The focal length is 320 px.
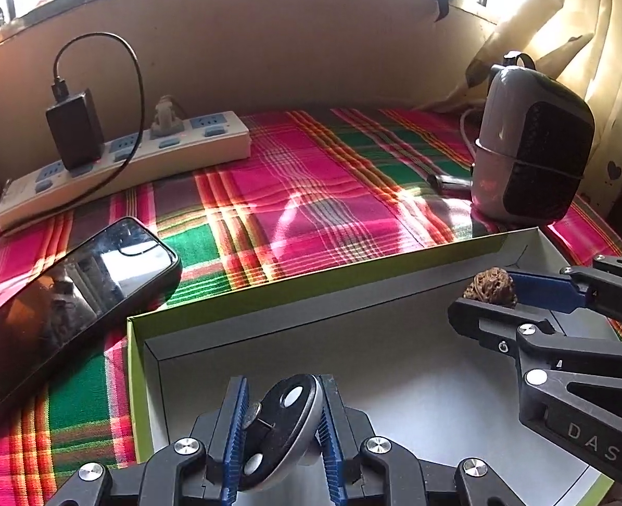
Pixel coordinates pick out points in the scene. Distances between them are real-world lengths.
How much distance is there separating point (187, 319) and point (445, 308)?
0.442 feet

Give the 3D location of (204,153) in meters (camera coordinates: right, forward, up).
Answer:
(-0.090, 0.261, 0.089)

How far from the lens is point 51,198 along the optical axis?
211 mm

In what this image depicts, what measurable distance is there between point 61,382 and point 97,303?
0.158 ft

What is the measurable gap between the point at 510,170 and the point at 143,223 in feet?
0.863

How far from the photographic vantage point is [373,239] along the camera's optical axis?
20.8cm

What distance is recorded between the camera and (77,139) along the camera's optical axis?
0.707 feet

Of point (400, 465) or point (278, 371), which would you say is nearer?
point (400, 465)

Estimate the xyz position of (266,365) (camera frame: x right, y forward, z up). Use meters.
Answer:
(-0.020, 0.136, -0.050)

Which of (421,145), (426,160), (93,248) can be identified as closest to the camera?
(93,248)

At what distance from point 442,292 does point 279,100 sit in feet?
1.139

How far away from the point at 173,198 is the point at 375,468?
231 mm

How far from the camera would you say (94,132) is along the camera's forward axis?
226mm

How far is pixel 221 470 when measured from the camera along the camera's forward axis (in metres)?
0.060

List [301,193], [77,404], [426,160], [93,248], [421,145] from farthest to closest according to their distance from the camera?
[421,145]
[426,160]
[301,193]
[93,248]
[77,404]

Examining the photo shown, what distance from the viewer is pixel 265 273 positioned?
0.179 metres

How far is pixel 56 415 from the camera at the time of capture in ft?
0.340

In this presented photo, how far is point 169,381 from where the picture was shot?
0.408 feet

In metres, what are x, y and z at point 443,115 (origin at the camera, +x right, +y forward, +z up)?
(0.218, 0.461, 0.229)

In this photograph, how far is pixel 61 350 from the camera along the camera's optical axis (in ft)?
0.396

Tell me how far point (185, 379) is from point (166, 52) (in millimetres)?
380

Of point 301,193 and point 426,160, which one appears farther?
point 426,160

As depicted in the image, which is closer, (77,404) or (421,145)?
(77,404)
